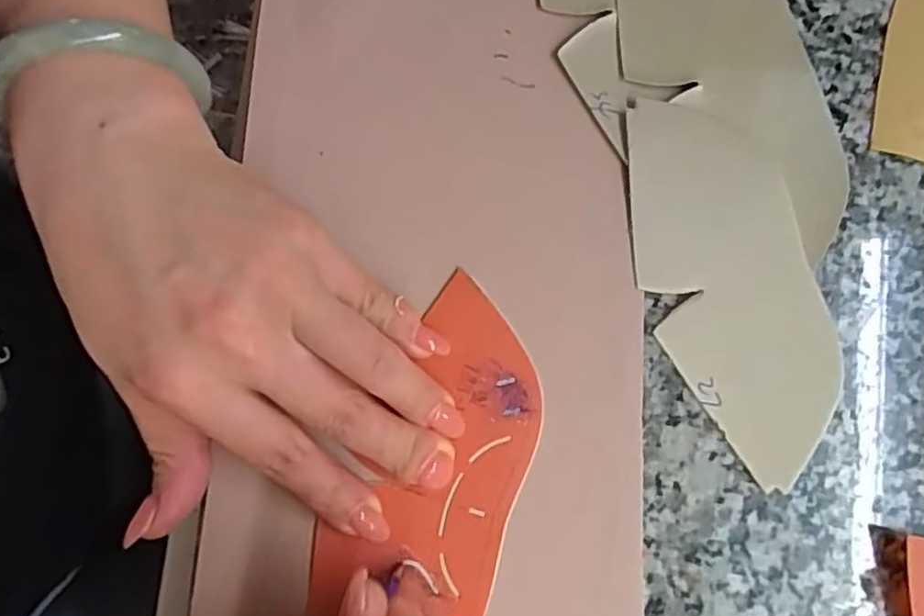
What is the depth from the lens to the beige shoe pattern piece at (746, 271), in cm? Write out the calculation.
Opposite edges: (656, 101), (786, 491)
Actual size across the view ≈ 16.0 cm
Apparent size = √((786 − 656)² + (491 − 101)²) = 411 px
Focal length ≈ 690 px
Depth = focal length × actual size ÷ apparent size = 690 × 16.0 ÷ 411 = 26.9 cm
